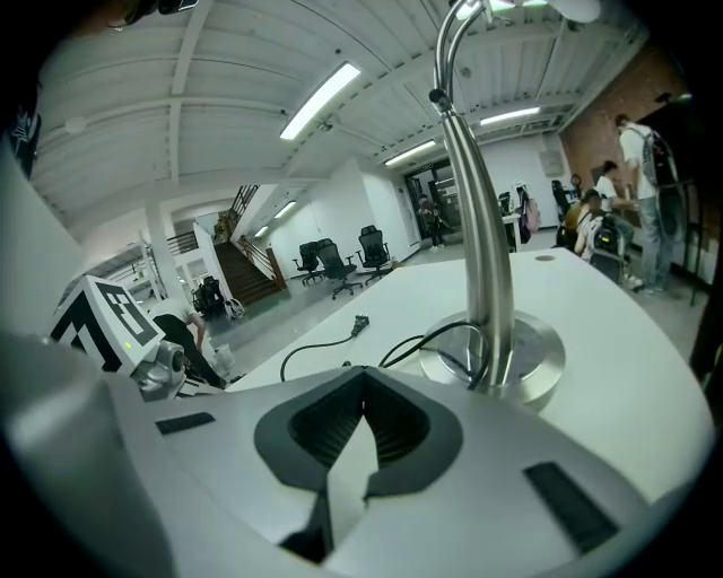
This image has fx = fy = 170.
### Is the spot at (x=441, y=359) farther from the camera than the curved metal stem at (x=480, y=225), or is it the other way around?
the spot at (x=441, y=359)

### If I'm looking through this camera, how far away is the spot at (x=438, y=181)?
4.26 m

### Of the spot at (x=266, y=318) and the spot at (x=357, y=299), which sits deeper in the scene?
the spot at (x=266, y=318)

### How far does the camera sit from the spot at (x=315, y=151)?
2.47 m

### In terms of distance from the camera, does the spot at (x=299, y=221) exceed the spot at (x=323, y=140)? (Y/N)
Y

